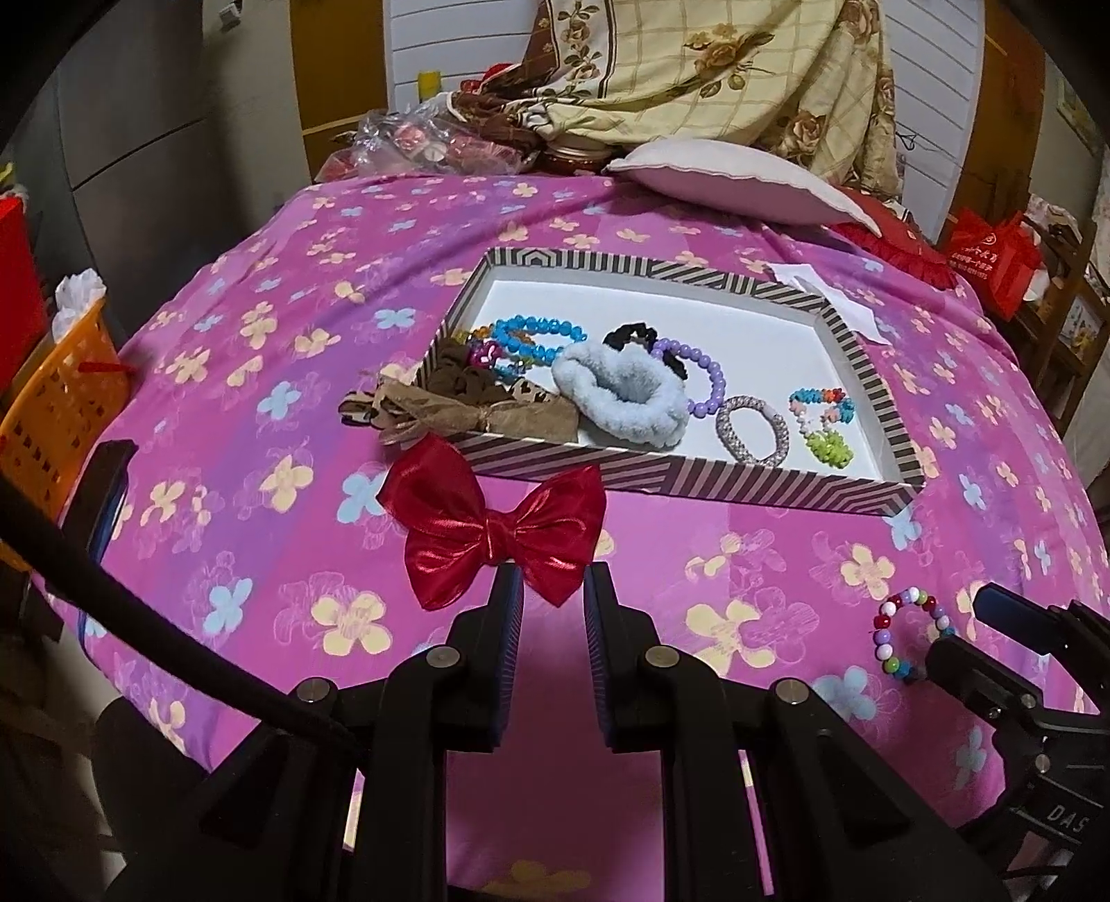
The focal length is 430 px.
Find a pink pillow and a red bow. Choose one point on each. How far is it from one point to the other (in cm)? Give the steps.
Pink pillow: pixel (726, 177), depth ≈ 44.5 cm
Red bow: pixel (429, 492), depth ≈ 19.7 cm
Gap in the image plane ≈ 49.6 cm
Depth gap = 44.5 − 19.7 = 24.8 cm
Straight-line distance = √(gap in the image plane² + depth gap²) = √(49.6² + 24.8²) = 55.5 cm
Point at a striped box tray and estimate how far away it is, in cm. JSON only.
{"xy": [772, 336], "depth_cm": 34.2}
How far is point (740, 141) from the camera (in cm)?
67.5
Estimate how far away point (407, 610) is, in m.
0.19
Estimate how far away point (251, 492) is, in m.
0.23
